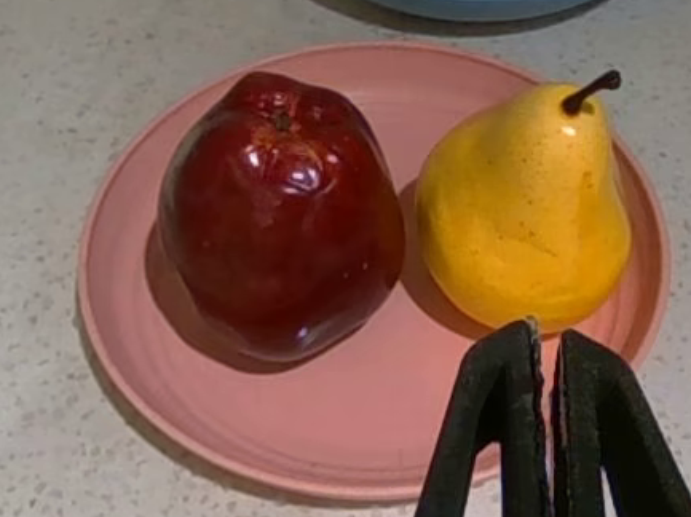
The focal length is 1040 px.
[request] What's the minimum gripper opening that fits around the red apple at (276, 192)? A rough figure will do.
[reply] It measures about 7 cm.
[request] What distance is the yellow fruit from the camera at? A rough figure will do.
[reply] The yellow fruit sits about 31 cm away.
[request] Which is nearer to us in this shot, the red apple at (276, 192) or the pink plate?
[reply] The red apple, it seems.
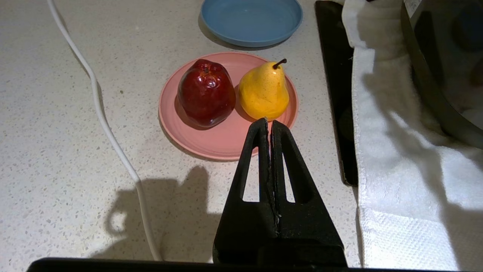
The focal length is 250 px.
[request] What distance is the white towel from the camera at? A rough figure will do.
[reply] The white towel sits about 32 cm away.
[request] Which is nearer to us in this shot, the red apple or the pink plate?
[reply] The red apple, it seems.
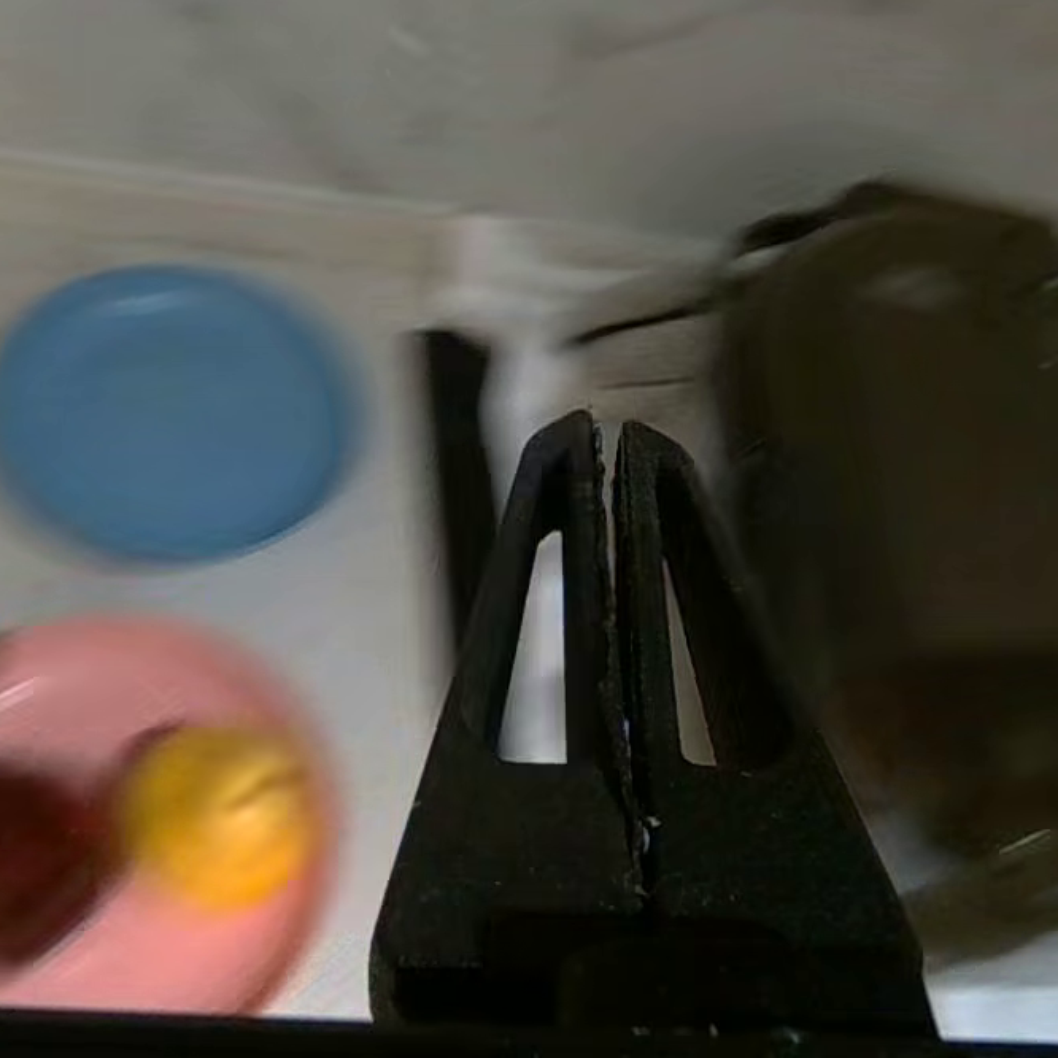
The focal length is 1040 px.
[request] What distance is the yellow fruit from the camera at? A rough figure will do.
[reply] The yellow fruit sits about 41 cm away.
